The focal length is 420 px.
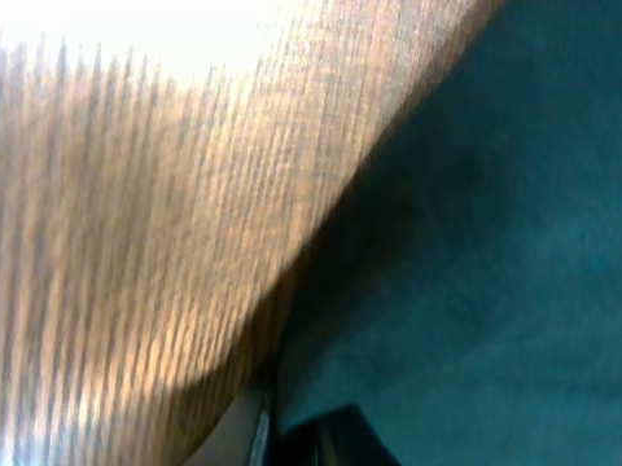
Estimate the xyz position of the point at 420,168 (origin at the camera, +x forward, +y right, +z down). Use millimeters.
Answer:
(103, 27, -16)

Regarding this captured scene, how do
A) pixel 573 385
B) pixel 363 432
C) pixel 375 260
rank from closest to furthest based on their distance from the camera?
pixel 363 432 → pixel 375 260 → pixel 573 385

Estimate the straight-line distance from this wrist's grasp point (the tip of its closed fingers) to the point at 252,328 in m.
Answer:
0.016

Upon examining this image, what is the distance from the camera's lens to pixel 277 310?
0.100m

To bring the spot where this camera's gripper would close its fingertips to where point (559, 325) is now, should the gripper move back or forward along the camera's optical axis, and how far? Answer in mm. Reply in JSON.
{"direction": "forward", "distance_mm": 25}

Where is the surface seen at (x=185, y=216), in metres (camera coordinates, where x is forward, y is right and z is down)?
(0.083, -0.025, -0.003)

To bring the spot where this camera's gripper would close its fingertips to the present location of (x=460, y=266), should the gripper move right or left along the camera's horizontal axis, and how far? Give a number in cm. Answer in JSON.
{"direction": "right", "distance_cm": 4.1}

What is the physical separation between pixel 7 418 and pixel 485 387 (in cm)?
11.3

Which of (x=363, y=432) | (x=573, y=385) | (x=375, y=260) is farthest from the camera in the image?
(x=573, y=385)

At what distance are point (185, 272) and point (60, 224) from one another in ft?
0.081

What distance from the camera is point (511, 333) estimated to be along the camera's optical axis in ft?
0.373

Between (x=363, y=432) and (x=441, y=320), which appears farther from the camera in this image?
(x=441, y=320)

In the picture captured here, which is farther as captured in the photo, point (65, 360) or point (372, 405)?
point (372, 405)

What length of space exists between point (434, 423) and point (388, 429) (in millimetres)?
15

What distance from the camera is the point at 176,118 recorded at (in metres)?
0.077

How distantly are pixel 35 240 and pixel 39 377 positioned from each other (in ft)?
0.087

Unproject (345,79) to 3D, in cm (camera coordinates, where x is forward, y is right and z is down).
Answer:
(9.3, 0.8, -3.4)

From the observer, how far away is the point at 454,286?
0.105 metres

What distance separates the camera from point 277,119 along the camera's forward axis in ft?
0.286

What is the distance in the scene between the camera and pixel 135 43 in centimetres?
7.0

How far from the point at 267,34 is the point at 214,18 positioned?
11mm

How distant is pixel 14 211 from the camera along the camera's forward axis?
6.8cm

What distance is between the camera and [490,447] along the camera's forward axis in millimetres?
125

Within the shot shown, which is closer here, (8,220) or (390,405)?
(8,220)

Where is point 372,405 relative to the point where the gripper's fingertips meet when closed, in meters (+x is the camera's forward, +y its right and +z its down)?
(0.008, 0.019, 0.009)

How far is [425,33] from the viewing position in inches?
3.92

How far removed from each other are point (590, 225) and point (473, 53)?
0.184 ft
